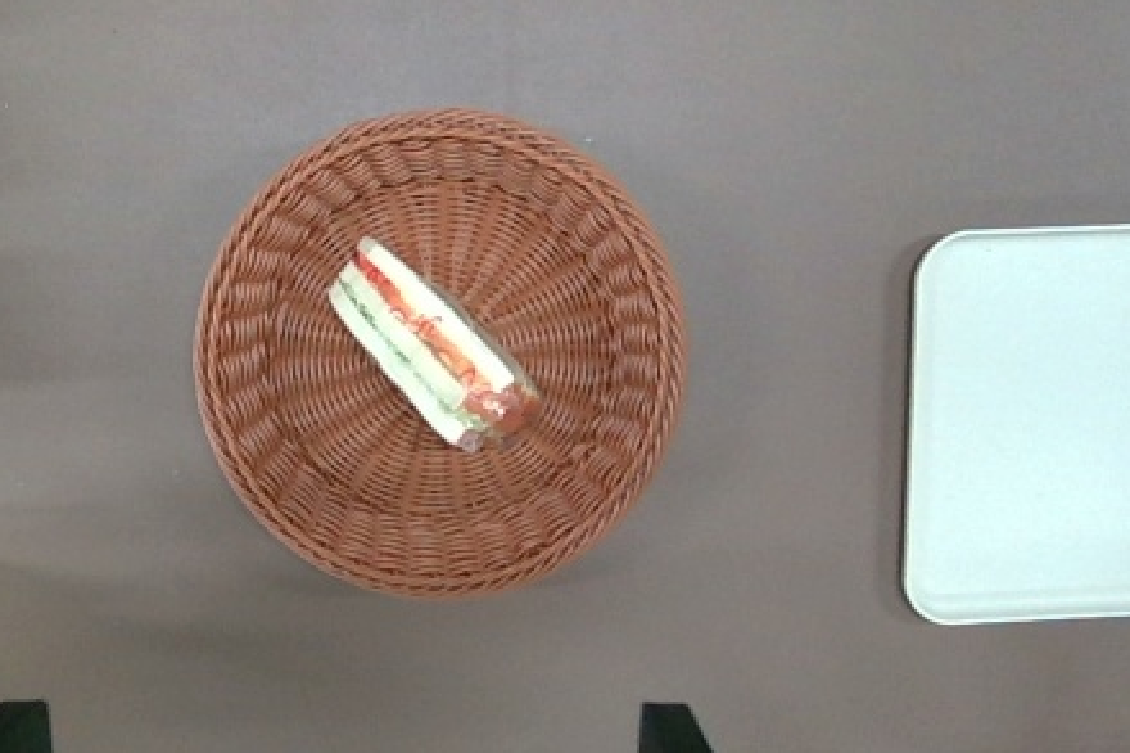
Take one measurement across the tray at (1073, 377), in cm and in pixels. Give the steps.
Actual size ~ 25.2 cm
Edges: (1073, 230), (1073, 615)
Size in the image = 615 - 230 = 385 px
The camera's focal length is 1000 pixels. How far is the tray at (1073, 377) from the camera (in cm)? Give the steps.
Distance = focal length * actual size / size in the image = 1000 * 25.2 / 385 = 65.5 cm
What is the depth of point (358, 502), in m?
0.615
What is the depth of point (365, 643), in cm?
65.0
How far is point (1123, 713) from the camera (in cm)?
67.1
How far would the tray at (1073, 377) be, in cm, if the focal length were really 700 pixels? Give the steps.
Distance = focal length * actual size / size in the image = 700 * 25.2 / 385 = 45.8 cm
